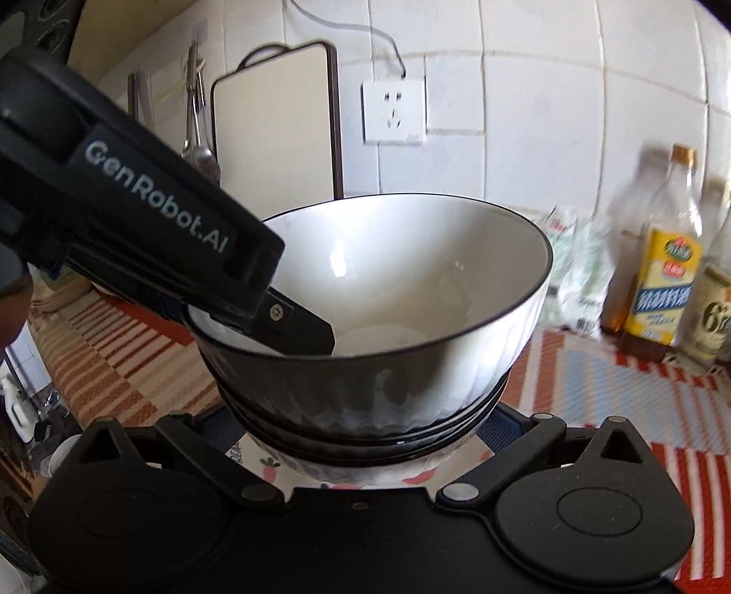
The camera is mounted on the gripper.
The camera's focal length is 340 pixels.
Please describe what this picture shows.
A black gripper is positioned at a stack of white, dark-rimmed bowls on a striped covering, with a cutting board, a wall socket and bottles in front of a white tiled wall in the background.
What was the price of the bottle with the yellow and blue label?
The photo cannot show its price.
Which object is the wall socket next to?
The wall socket is next to the cutting board with the dark edge.
From where the camera stands, is the point at (270, 467) or the spot at (248, 124) closer?
the point at (270, 467)
